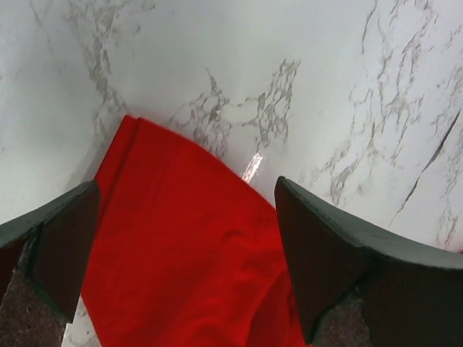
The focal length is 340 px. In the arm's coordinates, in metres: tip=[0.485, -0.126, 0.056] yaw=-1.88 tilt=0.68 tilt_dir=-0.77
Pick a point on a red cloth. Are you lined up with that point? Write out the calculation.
Red cloth: at (187, 276)
Going straight down, the gripper lands at: (165, 166)
Error right in the picture: about 0.012 m
Error up in the picture: about -0.072 m
Picture right, in the arm's axes = (cos(yaw), sin(yaw)) = (cos(-1.88), sin(-1.88)) = (-0.304, -0.953)
Picture up, in the arm's axes = (-sin(yaw), cos(yaw)) = (0.953, -0.304)
Move = error right * picture right + error up * picture up = 0.012 * (-0.304, -0.953) + (-0.072) * (0.953, -0.304) = (-0.072, 0.010) m
Goal = tip + move = (0.485, -0.126) + (-0.072, 0.010) = (0.413, -0.116) m
Distance to move = sqrt((-0.072)^2 + 0.010^2) = 0.073 m
Lined up (within 0.02 m)? 0.073 >= 0.02, so no
